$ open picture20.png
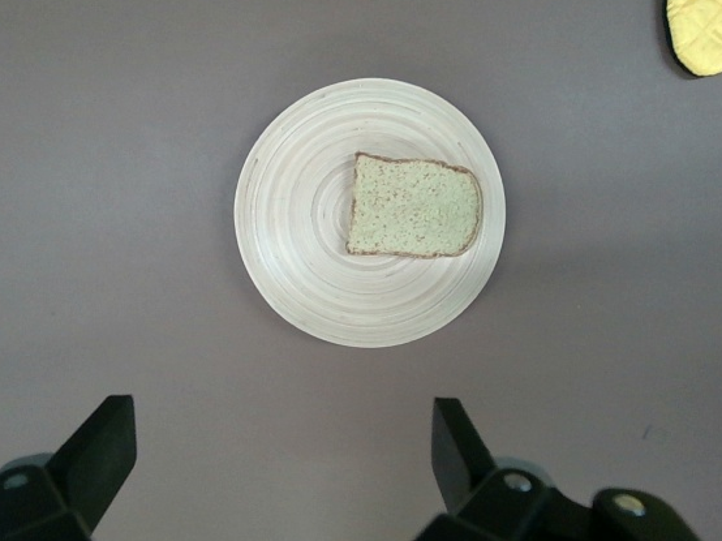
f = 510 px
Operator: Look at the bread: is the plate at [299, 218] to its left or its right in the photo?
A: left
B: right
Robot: A
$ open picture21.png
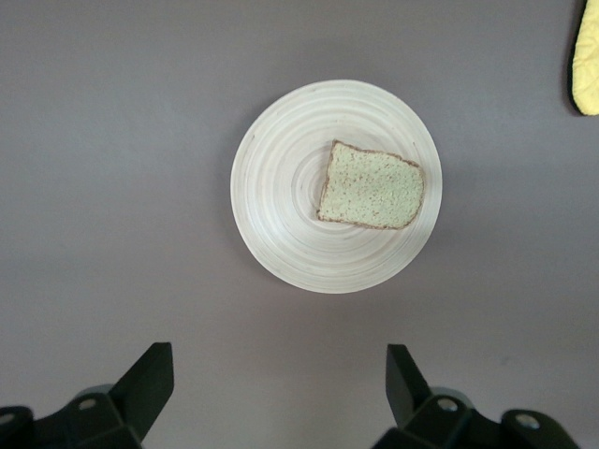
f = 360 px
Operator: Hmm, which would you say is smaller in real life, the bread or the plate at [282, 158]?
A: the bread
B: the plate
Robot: A
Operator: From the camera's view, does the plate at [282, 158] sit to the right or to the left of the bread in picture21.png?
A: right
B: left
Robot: B
